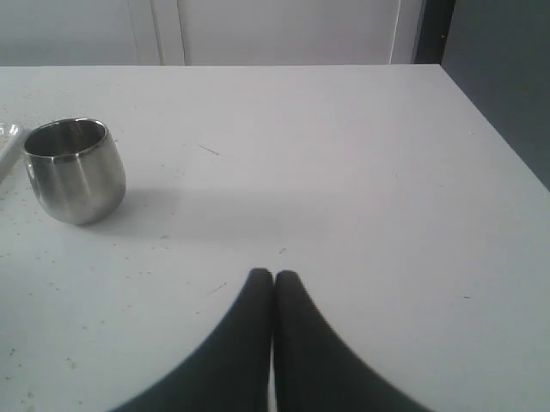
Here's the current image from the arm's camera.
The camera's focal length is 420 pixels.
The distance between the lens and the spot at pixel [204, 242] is 39.2 centimetres.
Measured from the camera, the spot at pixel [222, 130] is 57.6 centimetres away.
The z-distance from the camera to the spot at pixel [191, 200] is 44.7 centimetres.
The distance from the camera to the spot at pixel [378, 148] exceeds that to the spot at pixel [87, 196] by 12.9 centimetres.
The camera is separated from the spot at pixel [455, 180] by 45.6 centimetres.
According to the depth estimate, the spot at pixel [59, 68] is 80.3 centimetres from the camera.
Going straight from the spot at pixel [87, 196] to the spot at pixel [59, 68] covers 53.2 centimetres.
